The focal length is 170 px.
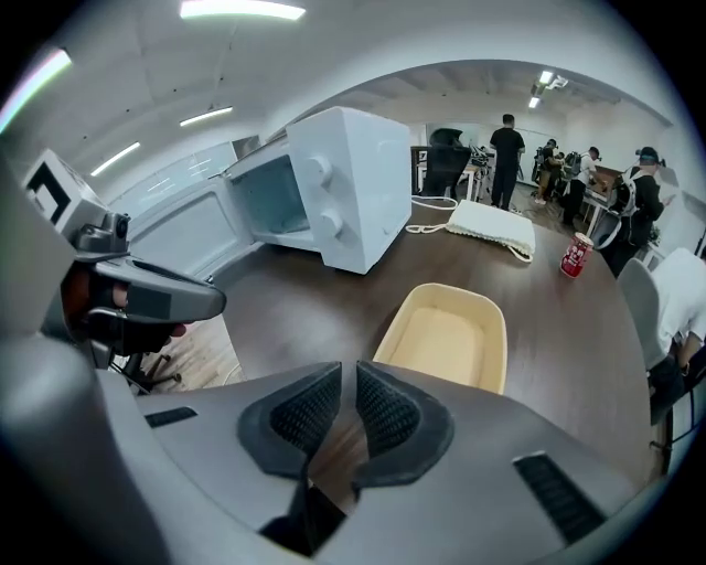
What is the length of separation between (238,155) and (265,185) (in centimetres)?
545.1

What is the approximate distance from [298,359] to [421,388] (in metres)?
0.173

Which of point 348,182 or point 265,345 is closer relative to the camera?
point 348,182

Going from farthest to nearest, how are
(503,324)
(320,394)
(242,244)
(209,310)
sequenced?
(242,244), (503,324), (209,310), (320,394)

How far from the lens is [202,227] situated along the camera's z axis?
35.6 cm

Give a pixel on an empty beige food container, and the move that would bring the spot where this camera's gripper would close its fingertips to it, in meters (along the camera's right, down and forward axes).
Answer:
(446, 337), offset (0.115, 0.013, 0.064)

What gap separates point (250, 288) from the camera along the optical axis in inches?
13.04

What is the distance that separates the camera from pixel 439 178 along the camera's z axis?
1231 mm

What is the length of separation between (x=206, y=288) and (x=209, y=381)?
1.337 metres

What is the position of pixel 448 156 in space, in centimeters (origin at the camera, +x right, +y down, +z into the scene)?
(79.3, -102.0, 106.5)

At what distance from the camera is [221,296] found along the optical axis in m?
0.122

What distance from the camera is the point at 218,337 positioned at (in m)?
1.131

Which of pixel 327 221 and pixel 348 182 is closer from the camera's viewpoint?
pixel 348 182

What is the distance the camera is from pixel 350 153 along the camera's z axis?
0.163 m

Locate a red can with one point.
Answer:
[571,255]

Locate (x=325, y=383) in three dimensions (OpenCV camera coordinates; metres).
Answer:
(-0.015, 0.059, 0.085)

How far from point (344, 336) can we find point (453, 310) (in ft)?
0.471

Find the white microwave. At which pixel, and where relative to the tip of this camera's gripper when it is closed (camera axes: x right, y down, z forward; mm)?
(343, 188), offset (-3, -170, 88)

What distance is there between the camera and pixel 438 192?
1.342 m

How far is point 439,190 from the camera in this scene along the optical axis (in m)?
1.323
